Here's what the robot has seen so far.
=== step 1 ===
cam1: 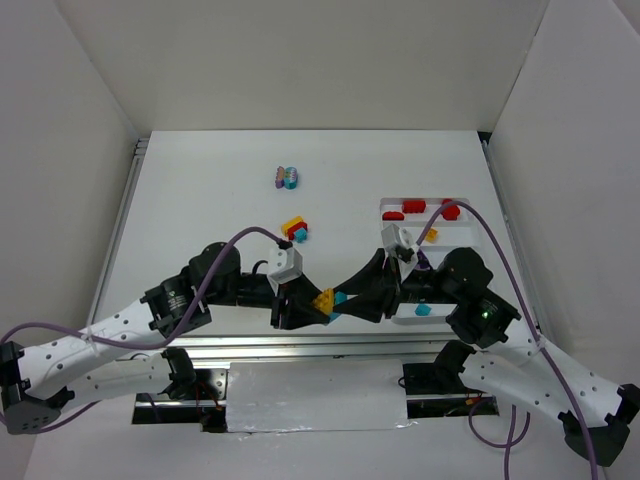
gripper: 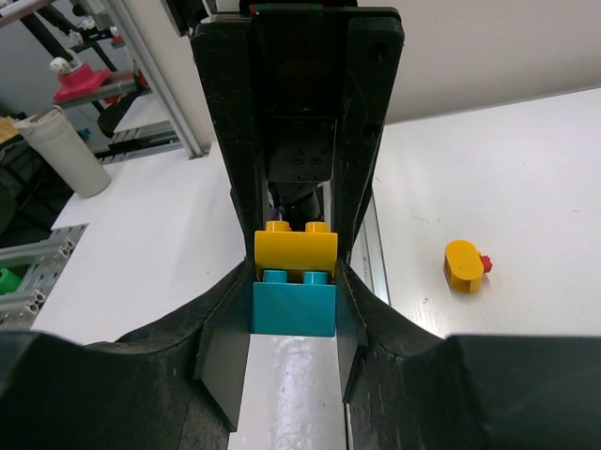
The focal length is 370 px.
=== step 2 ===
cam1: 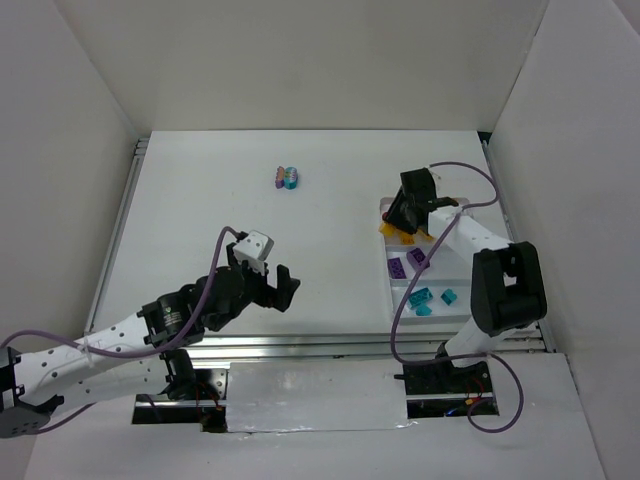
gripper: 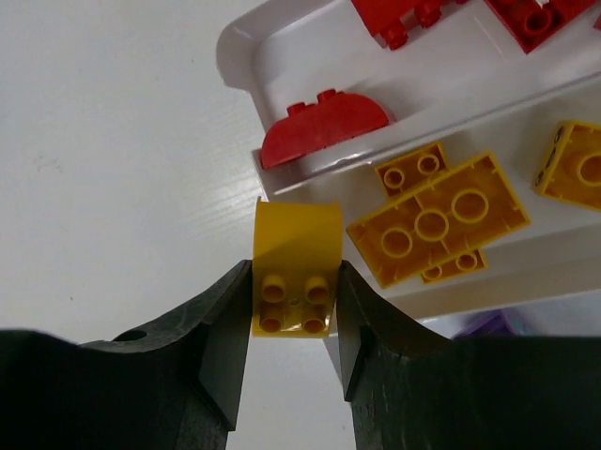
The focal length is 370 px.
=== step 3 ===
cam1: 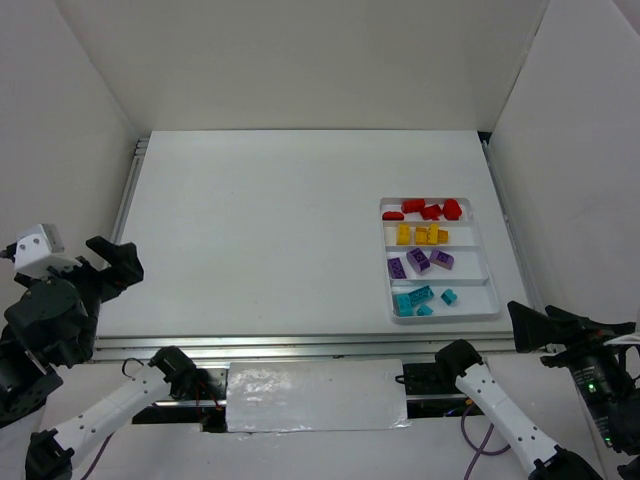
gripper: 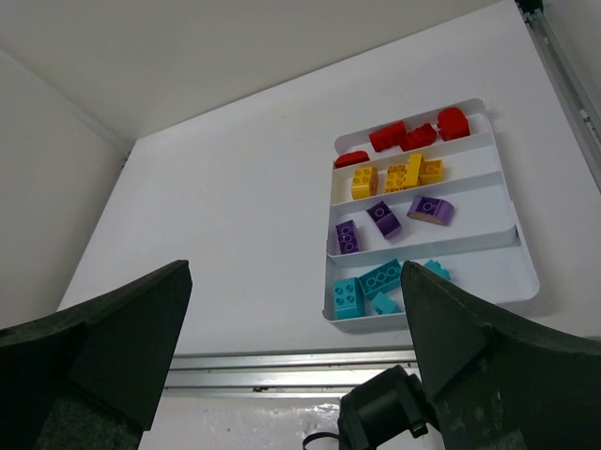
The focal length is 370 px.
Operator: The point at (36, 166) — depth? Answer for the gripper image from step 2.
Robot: Approximately 0.280 m.
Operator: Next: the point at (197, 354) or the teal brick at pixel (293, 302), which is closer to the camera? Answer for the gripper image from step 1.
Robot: The point at (197, 354).
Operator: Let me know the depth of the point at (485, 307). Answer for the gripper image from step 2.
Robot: Approximately 0.164 m.
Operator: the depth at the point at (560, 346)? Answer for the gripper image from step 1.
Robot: Approximately 0.034 m.
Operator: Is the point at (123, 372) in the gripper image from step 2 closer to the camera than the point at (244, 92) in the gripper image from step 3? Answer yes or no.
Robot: Yes.
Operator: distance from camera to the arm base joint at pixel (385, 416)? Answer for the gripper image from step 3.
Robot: Approximately 0.317 m.
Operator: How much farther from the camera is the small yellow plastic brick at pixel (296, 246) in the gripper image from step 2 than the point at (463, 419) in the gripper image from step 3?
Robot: 0.047 m.
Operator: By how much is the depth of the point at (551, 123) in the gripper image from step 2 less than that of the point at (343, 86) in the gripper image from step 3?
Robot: 0.682 m.
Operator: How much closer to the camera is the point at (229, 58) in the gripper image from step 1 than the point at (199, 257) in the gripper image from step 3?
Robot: 0.612 m.
